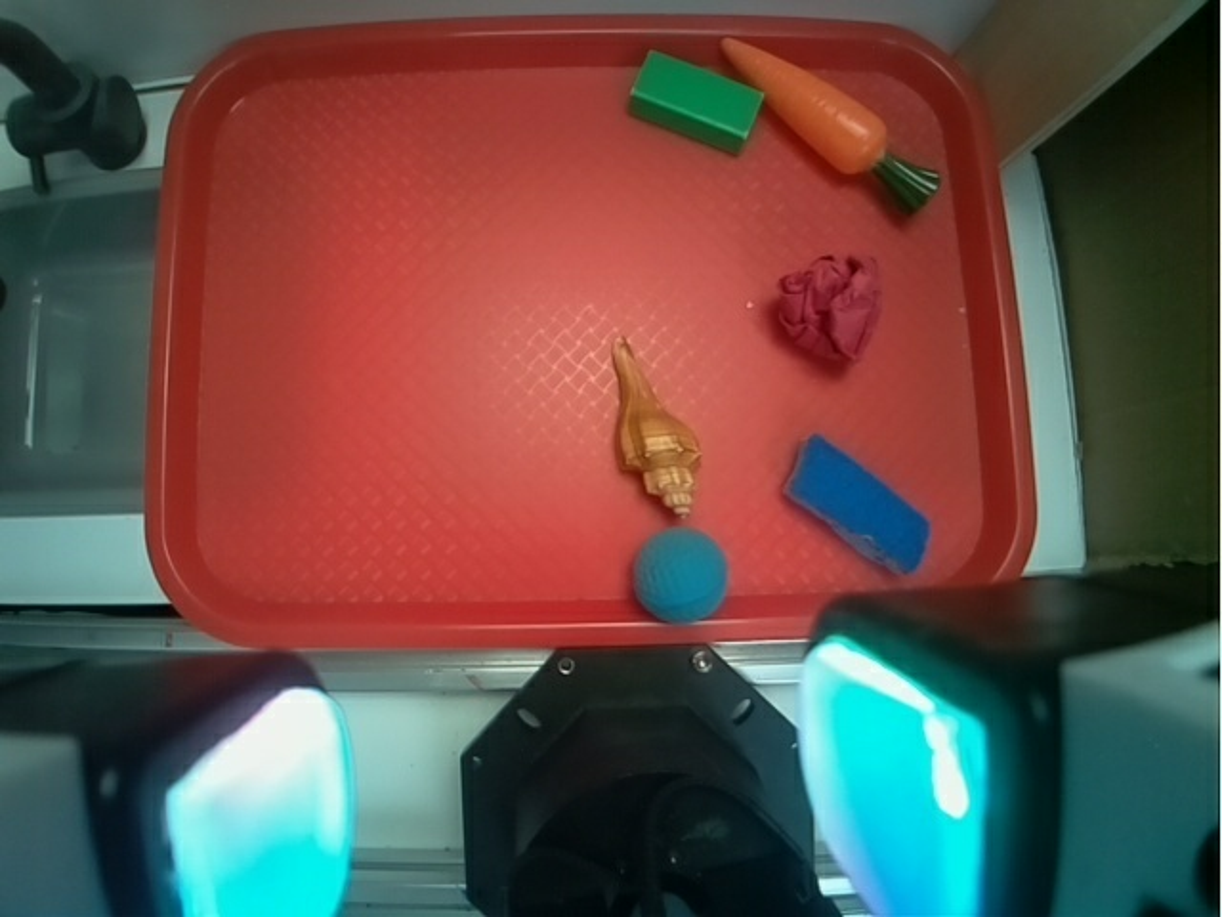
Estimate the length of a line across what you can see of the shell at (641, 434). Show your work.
Real size ≈ 2.9 cm
Edge pixels: (617, 451), (670, 414)
Apparent size = √((670 − 617)² + (451 − 414)²) = 65 px
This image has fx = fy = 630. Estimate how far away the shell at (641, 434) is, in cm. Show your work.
Depth = focal length × real size / apparent size = 630 × 2.9 / 65 = 28.1 cm
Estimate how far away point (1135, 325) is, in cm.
27.0
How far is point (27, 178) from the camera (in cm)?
31.3
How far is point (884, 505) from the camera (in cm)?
28.4
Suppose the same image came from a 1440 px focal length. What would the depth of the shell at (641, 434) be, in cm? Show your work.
Depth = focal length × real size / apparent size = 1440 × 2.9 / 65 = 64.2 cm
